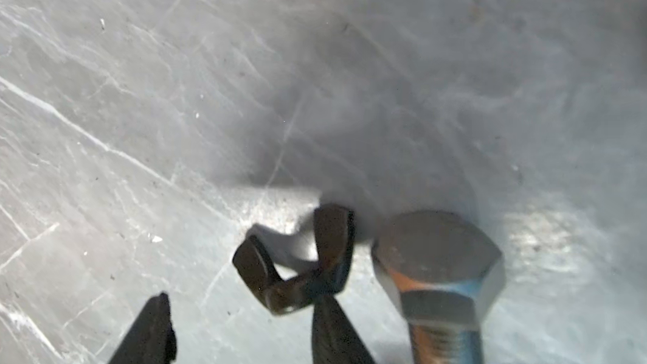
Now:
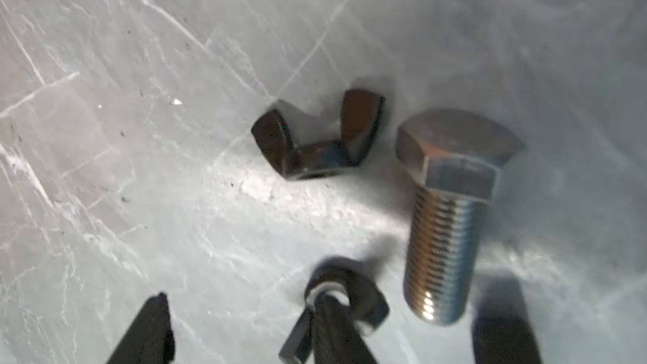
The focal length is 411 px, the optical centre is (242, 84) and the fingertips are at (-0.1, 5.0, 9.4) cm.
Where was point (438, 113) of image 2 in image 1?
[409, 220]
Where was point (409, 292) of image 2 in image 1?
out of view
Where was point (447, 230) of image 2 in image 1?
[445, 359]
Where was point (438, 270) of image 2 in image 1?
out of view
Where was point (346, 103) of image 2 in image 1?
[317, 226]
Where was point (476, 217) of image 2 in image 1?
[470, 341]
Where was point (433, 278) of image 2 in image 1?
out of view
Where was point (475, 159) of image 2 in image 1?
[449, 287]
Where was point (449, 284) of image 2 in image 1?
out of view
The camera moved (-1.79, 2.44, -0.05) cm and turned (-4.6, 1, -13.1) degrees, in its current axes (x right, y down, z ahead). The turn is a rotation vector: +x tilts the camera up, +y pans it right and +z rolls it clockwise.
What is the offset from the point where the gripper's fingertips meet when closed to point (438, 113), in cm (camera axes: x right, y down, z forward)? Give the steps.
Match in image 1: (409, 220)
Lens distortion: small
Without the rotation = (409, 220) rotated by (4.6, -1, 13.1) degrees = (366, 216)
Shift in y = 216 - 113 = 103 px
Pixels from centre = 216 - 84 = 132 px
Depth = (focal length * move down - pixels from centre * move ahead) / shift = (411 * 2.44 - 132 * (-0.05)) / 103 = (1002.84 - (-6.6)) / 103 = 1009.44 / 103 = 9.8 cm
Right of the camera = (x - centre x) * depth / focal length = (438 - 242) * 9.8 / 411 = 4.7 cm
Down from the camera = (y - centre y) * depth / focal length = (113 - 84) * 9.8 / 411 = 0.7 cm
Offset = (right, down, depth) - fingertips = (4.7, 0.7, 9.8) - (-0.1, 5.0, 9.4) = (4.8, -4.3, 0.4) cm
Would closing now pinch that exact spot? no
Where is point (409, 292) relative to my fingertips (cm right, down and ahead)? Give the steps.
Match in image 1: out of view, so can't triangulate
Depth ~ 10.7 cm
Right of the camera ~ 4.4 cm
Down from the camera ~ 5.1 cm
Offset = (right, down, depth) - fingertips = (4.4, 5.1, 10.7) - (-0.1, 5.0, 9.4) = (4.5, 0.1, 1.3) cm
Would closing now pinch that exact spot? maybe
